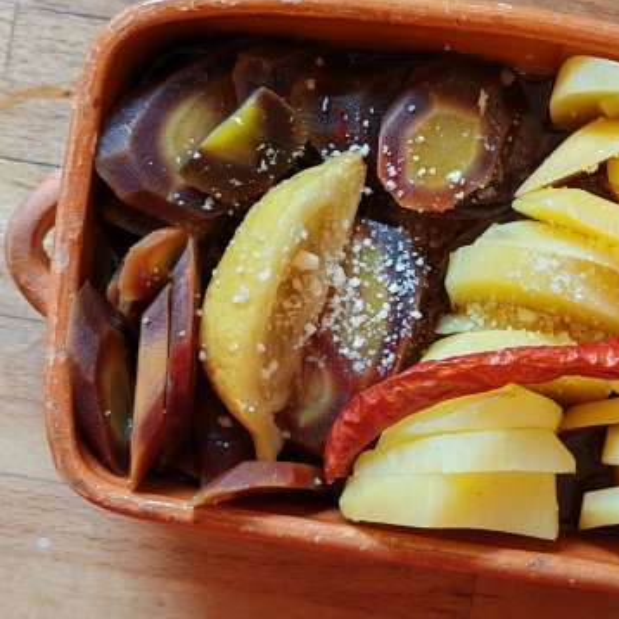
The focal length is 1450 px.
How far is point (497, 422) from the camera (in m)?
0.403
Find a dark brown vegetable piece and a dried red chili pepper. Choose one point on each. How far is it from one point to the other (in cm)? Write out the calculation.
Dark brown vegetable piece: pixel (182, 355), depth ≈ 40.3 cm
Dried red chili pepper: pixel (504, 372), depth ≈ 39.5 cm
Difference in the image plane ≈ 8.9 cm
Depth difference = 40.3 - 39.5 = 0.8 cm
Total distance = √(difference in the image plane² + depth difference²) = √(8.9² + 0.8²) = 8.9 cm
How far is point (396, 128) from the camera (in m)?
0.414
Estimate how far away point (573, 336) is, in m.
0.415
